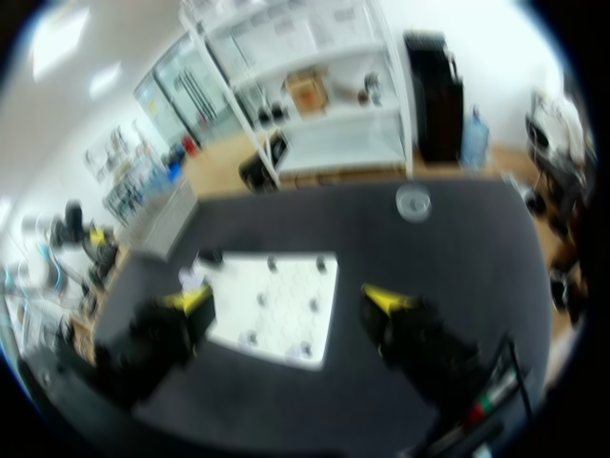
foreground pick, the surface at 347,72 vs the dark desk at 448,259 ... dark desk at 448,259
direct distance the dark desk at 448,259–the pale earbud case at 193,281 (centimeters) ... 40
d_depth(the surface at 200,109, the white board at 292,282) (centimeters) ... 298
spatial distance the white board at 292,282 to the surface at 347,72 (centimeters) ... 162
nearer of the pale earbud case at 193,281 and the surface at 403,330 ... surface at 403,330
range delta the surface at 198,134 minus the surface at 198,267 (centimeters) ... 337
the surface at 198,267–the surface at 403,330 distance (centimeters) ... 41
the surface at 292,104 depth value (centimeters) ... 155
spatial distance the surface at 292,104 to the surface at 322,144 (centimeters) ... 46
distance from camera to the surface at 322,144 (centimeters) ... 173
